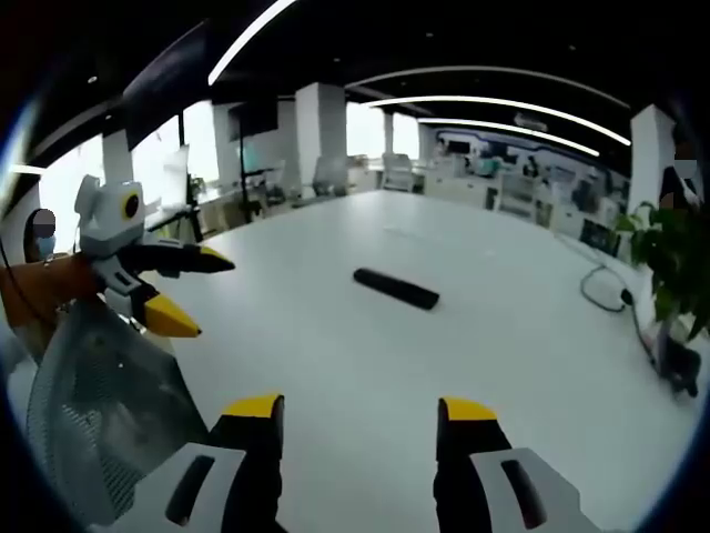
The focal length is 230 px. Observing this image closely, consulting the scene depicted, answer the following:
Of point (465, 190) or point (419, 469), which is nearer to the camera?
point (419, 469)

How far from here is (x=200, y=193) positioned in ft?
7.219

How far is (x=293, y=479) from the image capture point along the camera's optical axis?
14.0 cm

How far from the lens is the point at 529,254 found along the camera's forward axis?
505mm

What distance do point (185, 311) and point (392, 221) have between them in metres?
0.605

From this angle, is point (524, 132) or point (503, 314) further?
point (524, 132)

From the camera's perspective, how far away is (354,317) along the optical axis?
32.3 cm

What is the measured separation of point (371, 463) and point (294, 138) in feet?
14.598

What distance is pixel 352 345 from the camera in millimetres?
277

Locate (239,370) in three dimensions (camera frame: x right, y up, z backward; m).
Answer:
(-0.139, -0.101, -0.238)

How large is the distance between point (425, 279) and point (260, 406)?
0.363 m

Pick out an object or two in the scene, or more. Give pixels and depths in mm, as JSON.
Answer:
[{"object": "remote control", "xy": [396, 289], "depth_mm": 363}]

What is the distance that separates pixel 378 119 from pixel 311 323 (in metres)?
5.180

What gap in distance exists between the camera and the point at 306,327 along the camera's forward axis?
1.006 ft

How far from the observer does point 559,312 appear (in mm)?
304

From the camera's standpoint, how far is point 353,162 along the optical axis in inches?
117.44

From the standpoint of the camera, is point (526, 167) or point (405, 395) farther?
point (526, 167)

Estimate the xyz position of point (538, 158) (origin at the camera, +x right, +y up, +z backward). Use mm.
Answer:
(3547, 2485, -3075)
